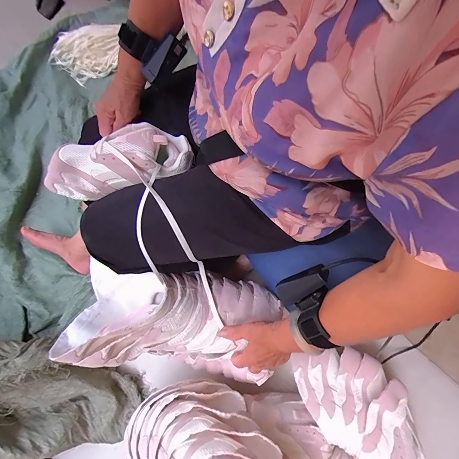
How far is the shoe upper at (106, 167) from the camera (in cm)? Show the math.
Edge pixels: (44, 185), (187, 139)
Actual size ≈ 24.8 cm
Size in pixels = √((187 - 44)² + (185 - 139)²) = 150 px
Focal length ≈ 280 px
Depth = focal length × actual size / size in pixels = 280 × 24.8 / 150 = 46.3 cm
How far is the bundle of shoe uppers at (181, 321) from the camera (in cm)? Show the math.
Edge pixels: (51, 346), (272, 374)
Actual size ≈ 38.5 cm
Size in pixels = √((272 - 51)² + (374 - 346)²) = 223 px
Depth = focal length × actual size / size in pixels = 280 × 38.5 / 223 = 48.3 cm
